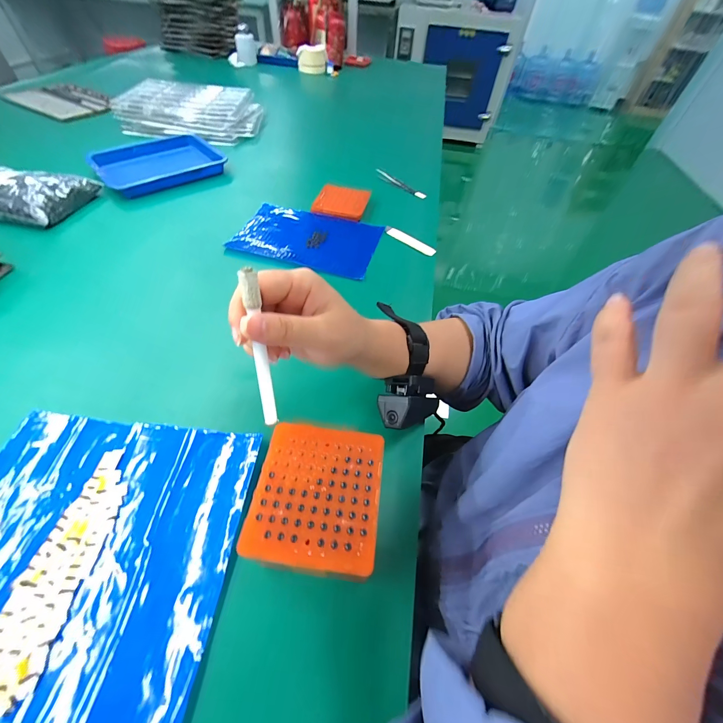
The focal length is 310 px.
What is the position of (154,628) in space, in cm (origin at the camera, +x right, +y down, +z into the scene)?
(-14.4, 18.6, 21.8)

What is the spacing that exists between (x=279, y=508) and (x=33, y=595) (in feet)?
0.633

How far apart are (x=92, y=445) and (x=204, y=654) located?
0.671 feet

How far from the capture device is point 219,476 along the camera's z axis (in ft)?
0.924

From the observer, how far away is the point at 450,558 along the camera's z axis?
266mm

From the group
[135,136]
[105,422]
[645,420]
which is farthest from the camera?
[135,136]

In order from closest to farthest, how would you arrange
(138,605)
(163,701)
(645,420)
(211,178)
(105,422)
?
(645,420) → (163,701) → (138,605) → (105,422) → (211,178)

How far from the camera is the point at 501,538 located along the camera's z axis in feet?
0.742

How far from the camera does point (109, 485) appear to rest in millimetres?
268

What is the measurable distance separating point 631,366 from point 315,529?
19.0cm

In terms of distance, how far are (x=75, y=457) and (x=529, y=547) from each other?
380 millimetres

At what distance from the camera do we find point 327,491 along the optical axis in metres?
0.213

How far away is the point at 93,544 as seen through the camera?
243mm

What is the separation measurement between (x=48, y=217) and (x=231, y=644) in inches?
24.20

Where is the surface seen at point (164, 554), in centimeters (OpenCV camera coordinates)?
(-15.4, 15.1, 24.4)

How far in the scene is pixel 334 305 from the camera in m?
0.214

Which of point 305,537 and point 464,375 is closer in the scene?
point 305,537

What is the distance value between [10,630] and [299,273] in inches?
12.15

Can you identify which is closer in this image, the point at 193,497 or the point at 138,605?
the point at 138,605

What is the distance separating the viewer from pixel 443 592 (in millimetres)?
251

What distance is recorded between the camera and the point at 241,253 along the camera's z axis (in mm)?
476

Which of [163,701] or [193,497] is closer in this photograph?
[163,701]

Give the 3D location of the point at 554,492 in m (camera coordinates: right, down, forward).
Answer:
(0.135, 0.091, 0.218)
